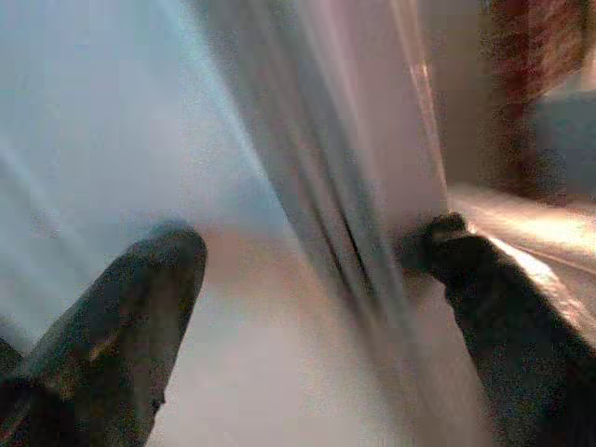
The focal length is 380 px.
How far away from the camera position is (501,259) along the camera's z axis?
0.256ft

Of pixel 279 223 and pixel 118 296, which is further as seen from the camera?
pixel 279 223

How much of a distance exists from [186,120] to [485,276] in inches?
2.89

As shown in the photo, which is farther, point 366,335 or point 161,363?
point 366,335

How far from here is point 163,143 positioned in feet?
0.282

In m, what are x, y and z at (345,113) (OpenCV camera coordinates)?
(0.010, -0.022, 0.079)

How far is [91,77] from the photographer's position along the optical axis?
8.5 cm

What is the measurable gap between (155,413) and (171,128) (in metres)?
0.058

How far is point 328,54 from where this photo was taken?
74 mm

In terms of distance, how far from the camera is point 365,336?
4.40 inches

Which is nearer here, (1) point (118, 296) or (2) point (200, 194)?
(1) point (118, 296)

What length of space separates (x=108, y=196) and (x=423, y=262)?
0.083 meters

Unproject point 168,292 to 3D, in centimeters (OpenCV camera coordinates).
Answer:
(-2.6, 1.5, 7.5)

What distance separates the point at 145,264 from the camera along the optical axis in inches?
2.78

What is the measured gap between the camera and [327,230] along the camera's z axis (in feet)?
0.314

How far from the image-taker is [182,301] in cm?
8.0

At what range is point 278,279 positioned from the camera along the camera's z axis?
0.102 m

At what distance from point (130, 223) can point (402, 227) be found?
0.233ft

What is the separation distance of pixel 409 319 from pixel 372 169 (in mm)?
45

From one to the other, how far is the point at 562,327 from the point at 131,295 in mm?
73

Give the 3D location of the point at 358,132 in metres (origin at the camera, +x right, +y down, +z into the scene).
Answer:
(0.013, -0.019, 0.081)
